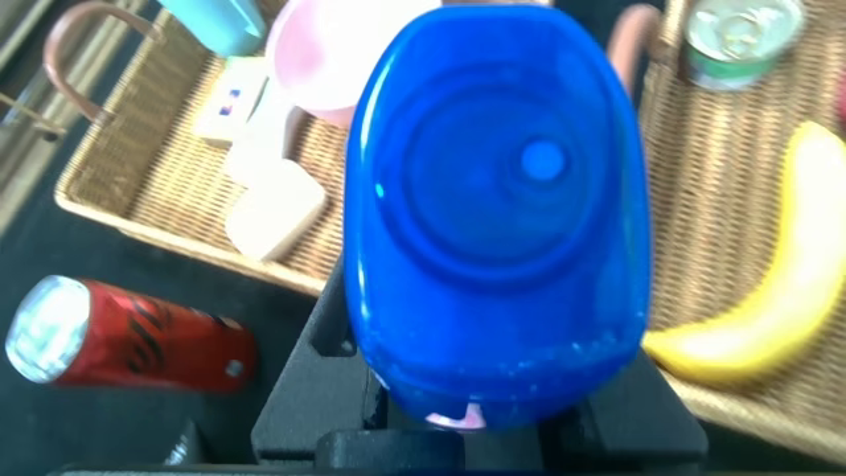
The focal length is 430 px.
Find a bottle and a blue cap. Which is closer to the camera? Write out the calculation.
Bottle: pixel (225, 21), depth ≈ 43.0 cm
Blue cap: pixel (497, 257), depth ≈ 6.1 cm
Depths: 6.1 < 43.0
Closer: blue cap
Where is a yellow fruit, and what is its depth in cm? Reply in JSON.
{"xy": [721, 351], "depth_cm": 23.2}
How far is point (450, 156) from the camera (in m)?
0.06
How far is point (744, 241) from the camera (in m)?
0.28
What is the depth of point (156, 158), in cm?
46.9
